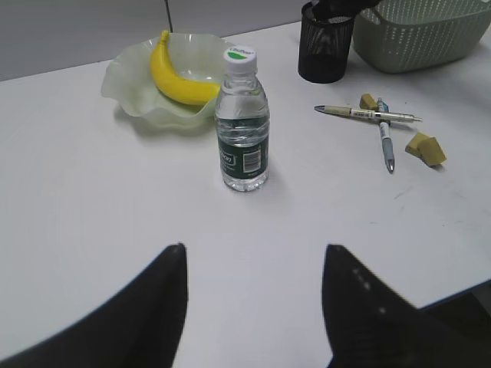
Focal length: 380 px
The bottle at pixel [242, 110] is roughly 5 cm across.
The bottle at pixel [242, 110] is at a depth of 37 cm.
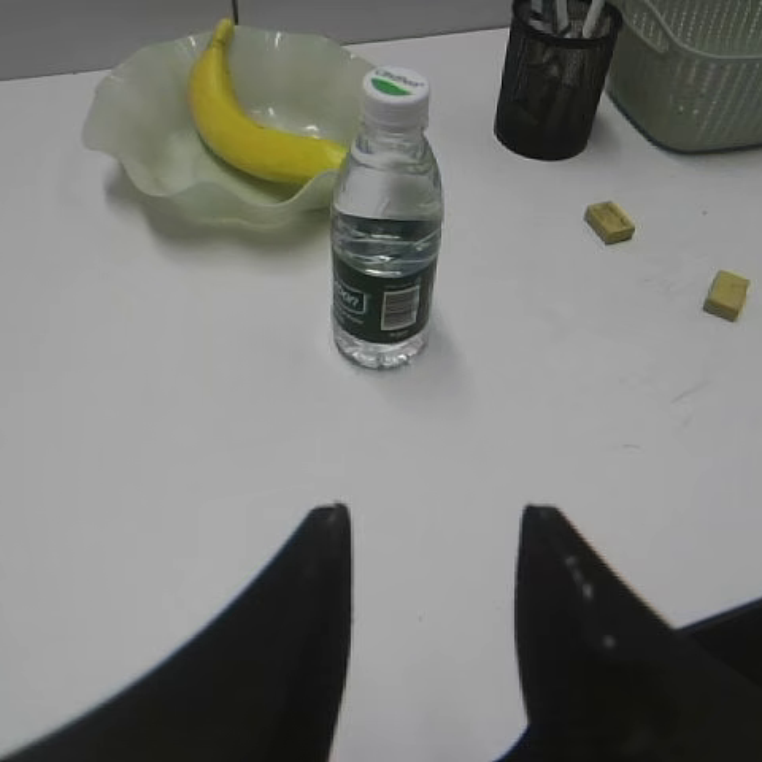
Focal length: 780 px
The bottle at pixel [389, 202] is at a depth of 38 cm.
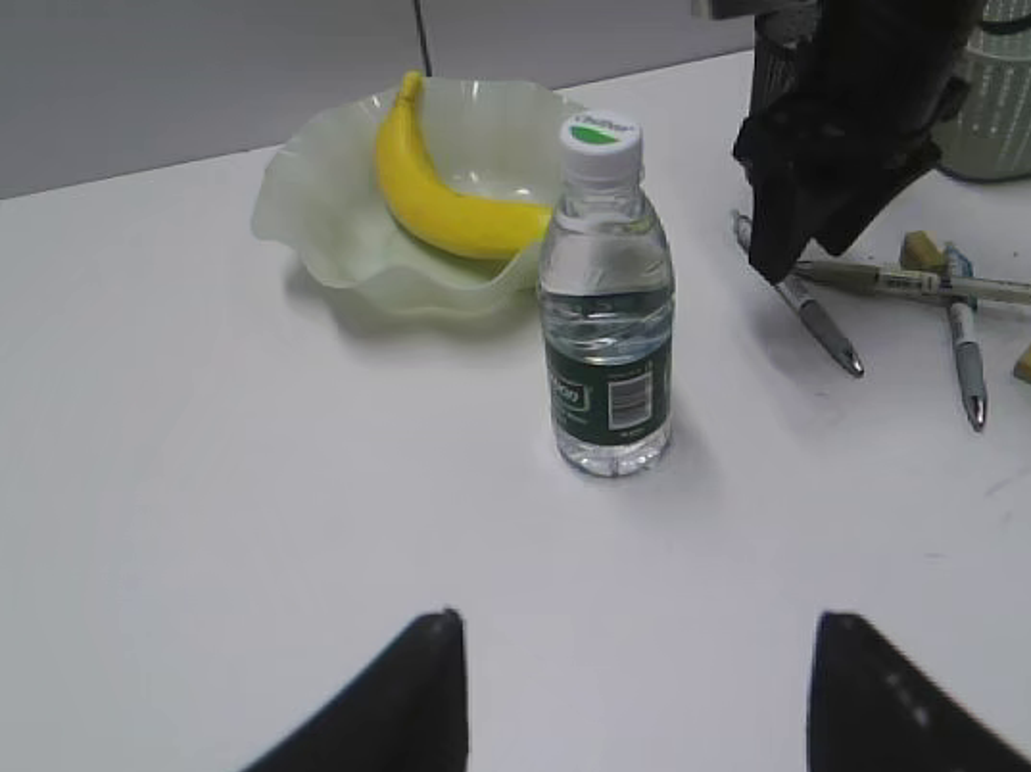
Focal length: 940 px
The banana at pixel [467, 225] is at a depth of 54 cm.
